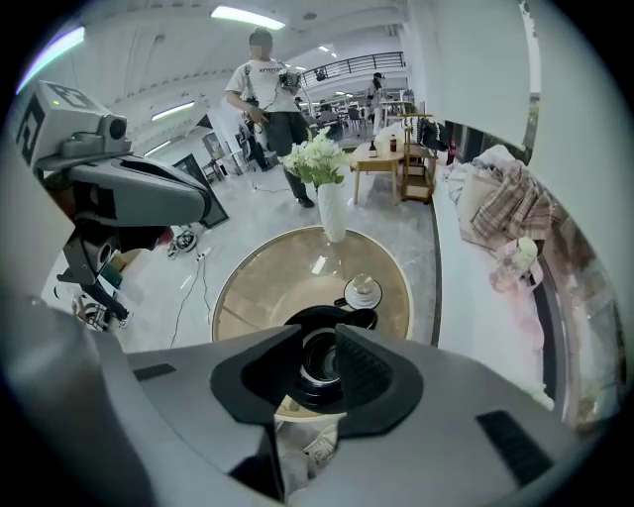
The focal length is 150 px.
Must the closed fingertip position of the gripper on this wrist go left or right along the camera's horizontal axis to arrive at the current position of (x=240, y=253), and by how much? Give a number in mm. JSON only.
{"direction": "left", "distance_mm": 796}

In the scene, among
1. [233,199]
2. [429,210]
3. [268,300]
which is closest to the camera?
[268,300]

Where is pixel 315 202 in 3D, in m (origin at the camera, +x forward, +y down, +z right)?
(1.747, -0.582, -0.051)

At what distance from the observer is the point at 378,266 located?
42.3 centimetres

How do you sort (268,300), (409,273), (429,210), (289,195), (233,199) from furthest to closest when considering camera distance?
(233,199)
(289,195)
(429,210)
(409,273)
(268,300)

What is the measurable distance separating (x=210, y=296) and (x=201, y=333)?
1.062ft

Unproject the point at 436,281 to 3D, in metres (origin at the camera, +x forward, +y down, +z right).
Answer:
(0.750, 0.186, 0.696)

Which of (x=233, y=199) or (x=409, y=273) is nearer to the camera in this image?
(x=409, y=273)

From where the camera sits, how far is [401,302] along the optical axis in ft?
1.092

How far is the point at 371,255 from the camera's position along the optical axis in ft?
1.491

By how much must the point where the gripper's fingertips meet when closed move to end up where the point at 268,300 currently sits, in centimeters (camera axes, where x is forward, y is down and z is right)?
(44.7, 14.3, -19.3)

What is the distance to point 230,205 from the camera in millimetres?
2432

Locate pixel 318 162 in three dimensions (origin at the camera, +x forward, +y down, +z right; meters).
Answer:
(0.298, -0.192, -0.003)

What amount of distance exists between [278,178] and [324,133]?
2.910m

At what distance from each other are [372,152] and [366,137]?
2.925m

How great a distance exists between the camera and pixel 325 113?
333.8 centimetres

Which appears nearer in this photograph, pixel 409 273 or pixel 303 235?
pixel 303 235

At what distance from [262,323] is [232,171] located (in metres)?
5.670

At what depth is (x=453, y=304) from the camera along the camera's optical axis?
17.61 inches

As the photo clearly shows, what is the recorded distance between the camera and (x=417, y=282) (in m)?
0.797

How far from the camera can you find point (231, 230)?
1.759 meters

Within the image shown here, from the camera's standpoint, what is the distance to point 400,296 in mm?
341

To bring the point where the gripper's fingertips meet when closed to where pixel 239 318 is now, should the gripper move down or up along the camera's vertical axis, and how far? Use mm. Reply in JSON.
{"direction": "down", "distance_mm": 187}

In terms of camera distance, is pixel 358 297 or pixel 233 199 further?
pixel 233 199

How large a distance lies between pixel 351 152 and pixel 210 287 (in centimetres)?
333.5

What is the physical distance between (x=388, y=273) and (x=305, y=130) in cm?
143.9

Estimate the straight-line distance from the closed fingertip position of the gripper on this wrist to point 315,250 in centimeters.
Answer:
48.9
